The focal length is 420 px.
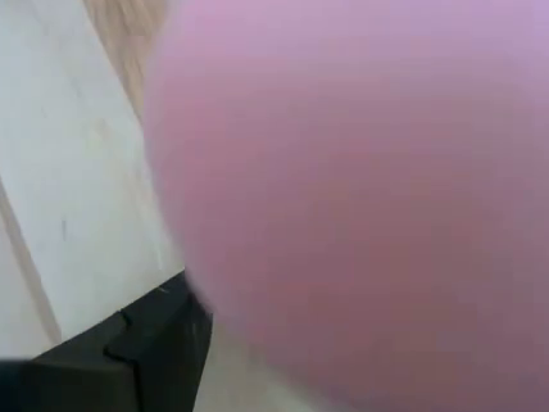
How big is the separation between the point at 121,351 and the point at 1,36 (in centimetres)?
12.5

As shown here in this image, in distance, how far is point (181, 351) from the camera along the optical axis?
0.254ft

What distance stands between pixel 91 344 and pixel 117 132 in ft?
0.271

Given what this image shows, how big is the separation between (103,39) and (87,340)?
0.109 m

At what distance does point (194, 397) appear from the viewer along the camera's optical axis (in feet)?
0.288

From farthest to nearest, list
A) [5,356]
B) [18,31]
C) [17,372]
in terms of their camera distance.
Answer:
1. [18,31]
2. [5,356]
3. [17,372]

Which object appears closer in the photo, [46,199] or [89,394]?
[89,394]

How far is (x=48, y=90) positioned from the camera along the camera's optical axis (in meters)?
0.130

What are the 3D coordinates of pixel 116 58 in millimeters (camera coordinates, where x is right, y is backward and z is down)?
(-52, -135, -48)

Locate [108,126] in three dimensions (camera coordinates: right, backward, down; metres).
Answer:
(-0.052, -0.129, -0.025)

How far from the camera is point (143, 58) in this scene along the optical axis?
0.136m

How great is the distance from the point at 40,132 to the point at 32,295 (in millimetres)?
49

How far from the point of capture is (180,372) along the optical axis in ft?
0.254

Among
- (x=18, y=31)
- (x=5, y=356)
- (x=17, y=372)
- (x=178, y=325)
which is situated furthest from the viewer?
(x=18, y=31)

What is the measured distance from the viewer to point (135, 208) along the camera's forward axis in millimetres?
124

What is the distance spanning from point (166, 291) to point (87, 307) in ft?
0.148

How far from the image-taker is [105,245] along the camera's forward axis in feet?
0.393

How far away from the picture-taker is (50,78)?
0.431 ft

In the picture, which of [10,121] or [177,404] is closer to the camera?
[177,404]

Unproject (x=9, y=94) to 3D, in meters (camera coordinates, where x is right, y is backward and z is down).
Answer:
(-0.083, -0.129, -0.035)

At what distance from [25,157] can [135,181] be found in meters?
0.034

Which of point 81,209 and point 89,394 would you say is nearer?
point 89,394

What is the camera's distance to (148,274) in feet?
0.391
